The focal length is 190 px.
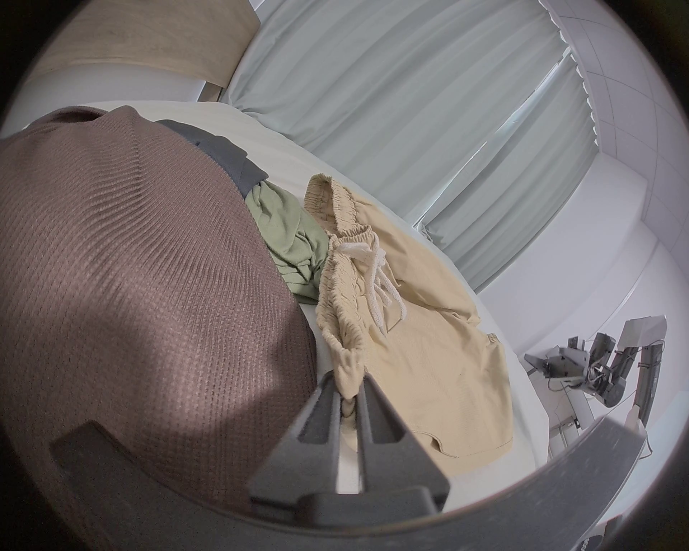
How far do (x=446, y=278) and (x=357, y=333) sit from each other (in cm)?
28.5

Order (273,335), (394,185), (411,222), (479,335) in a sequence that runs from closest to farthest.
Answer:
(273,335) → (479,335) → (394,185) → (411,222)

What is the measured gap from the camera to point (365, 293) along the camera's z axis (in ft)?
0.51

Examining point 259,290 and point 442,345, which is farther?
point 442,345

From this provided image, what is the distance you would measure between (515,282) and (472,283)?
0.52 metres

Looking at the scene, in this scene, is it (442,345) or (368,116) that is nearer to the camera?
(442,345)

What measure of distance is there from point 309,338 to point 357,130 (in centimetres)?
111.5

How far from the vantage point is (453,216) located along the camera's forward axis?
1264 mm

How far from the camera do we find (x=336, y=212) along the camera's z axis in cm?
20.3

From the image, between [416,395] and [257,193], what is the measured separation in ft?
0.74

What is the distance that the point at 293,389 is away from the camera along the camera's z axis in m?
0.08

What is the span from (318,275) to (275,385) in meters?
0.10

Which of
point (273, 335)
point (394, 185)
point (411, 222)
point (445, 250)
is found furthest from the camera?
point (445, 250)

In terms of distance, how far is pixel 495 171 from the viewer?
100.2 cm

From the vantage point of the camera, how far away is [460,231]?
1395 mm

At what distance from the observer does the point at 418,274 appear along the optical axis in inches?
8.92

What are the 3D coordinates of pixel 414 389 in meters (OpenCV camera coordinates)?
(0.065, 0.106, 0.150)

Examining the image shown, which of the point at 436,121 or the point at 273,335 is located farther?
the point at 436,121

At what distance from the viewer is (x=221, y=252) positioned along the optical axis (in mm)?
88

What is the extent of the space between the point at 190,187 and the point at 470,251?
77.22 inches

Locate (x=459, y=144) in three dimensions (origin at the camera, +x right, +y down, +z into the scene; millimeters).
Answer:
(727, -834, 905)

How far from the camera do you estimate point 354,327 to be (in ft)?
0.27

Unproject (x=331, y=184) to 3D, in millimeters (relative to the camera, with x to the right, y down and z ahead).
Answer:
(-17, -116, 222)
